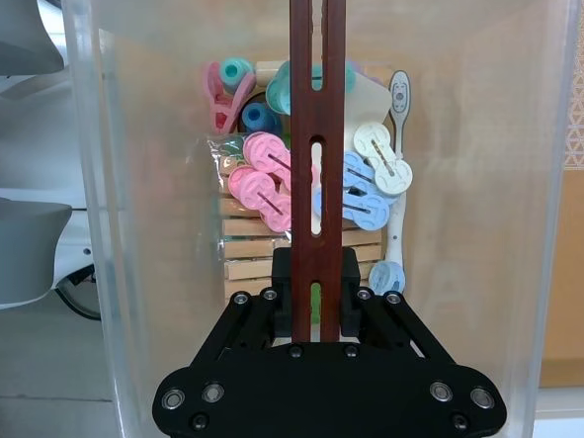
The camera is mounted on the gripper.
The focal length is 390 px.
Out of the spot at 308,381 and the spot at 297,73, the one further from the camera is the spot at 297,73.
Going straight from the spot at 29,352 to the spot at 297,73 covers 1.017 metres.
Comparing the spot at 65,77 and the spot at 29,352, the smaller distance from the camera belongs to the spot at 65,77.
